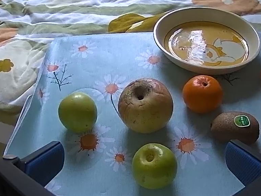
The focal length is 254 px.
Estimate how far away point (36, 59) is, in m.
0.77
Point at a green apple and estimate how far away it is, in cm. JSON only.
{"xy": [154, 166], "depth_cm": 25.9}
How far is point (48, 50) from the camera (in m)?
0.48
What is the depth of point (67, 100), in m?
0.33
